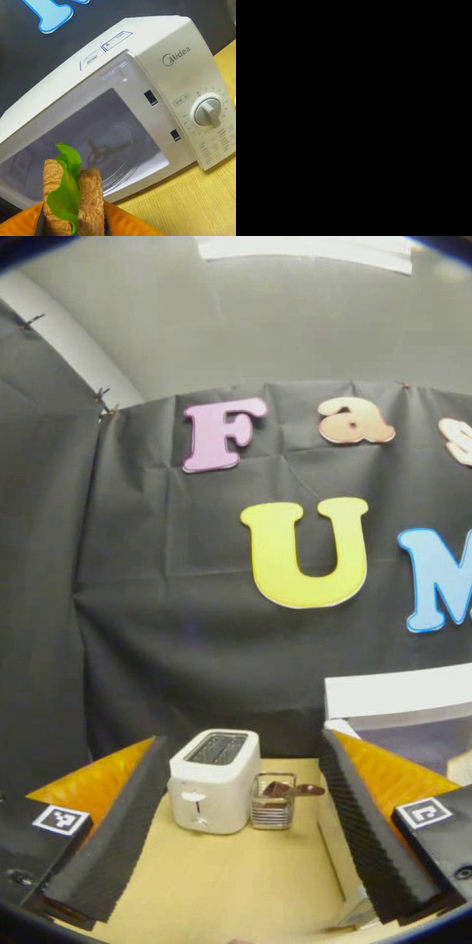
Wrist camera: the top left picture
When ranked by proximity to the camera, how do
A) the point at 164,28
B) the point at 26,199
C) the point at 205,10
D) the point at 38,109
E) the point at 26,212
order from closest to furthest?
1. the point at 26,212
2. the point at 164,28
3. the point at 38,109
4. the point at 26,199
5. the point at 205,10

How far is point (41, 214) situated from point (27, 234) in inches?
0.95

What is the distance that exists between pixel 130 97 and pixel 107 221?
0.160m

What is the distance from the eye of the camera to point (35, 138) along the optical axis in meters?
0.251

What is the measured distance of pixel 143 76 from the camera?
0.733 ft

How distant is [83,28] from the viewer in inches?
19.38

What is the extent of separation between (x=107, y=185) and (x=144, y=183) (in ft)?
0.218

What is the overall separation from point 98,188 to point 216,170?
0.823ft

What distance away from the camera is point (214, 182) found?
0.284 m

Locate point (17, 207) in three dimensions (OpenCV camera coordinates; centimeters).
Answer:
(-16.9, 18.4, 29.2)

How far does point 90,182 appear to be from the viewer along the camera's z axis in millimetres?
133

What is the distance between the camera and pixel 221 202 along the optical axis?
9.70 inches

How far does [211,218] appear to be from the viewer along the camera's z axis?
0.773 ft

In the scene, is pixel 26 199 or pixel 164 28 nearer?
pixel 164 28

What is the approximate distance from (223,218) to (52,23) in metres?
0.598

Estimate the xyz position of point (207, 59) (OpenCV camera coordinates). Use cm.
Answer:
(10.5, -7.3, 20.7)

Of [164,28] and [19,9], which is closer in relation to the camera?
[164,28]

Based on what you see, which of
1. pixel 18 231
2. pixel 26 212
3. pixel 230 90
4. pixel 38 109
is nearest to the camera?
pixel 18 231

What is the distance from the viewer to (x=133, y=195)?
34.9 centimetres

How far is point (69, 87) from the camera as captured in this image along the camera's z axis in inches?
8.84

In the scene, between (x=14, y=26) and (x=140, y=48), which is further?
(x=14, y=26)

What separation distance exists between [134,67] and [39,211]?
0.181 m

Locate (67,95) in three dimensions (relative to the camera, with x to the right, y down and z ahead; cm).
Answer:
(-5.6, -2.9, 22.4)
